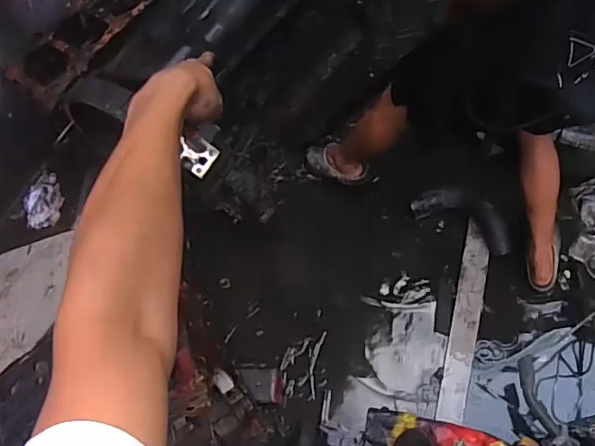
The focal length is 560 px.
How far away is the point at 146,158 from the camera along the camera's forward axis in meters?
0.377

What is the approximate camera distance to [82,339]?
0.919ft

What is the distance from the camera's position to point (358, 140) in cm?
156.7

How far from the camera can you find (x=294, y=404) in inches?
60.77

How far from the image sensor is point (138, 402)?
25.9 centimetres

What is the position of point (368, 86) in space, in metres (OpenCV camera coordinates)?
(0.261, -0.544, 2.126)

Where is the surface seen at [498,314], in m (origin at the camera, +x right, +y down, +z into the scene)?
(0.603, 0.264, 1.571)

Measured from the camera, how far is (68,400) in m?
0.259

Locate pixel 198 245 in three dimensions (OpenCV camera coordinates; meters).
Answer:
(-0.324, 0.066, 1.800)

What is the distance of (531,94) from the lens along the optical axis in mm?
929

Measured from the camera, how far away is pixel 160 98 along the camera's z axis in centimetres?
42.1

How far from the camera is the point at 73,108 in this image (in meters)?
1.565
